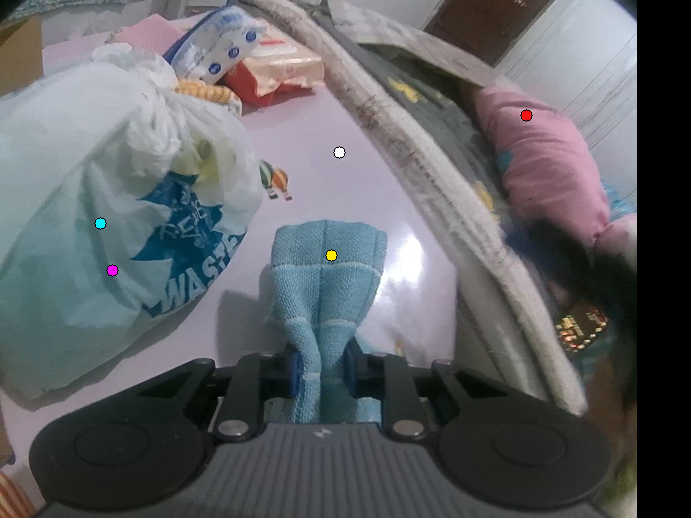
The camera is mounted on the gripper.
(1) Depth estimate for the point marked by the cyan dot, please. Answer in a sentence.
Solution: The depth is 98 millimetres.
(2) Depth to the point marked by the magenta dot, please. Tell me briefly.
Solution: 102 millimetres, roughly.
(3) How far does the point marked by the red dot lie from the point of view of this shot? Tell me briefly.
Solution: Estimated at 390 millimetres.
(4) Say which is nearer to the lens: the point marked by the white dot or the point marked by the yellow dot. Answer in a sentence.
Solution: The point marked by the yellow dot is nearer the lens.
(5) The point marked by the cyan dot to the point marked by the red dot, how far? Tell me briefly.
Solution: approx 609 millimetres
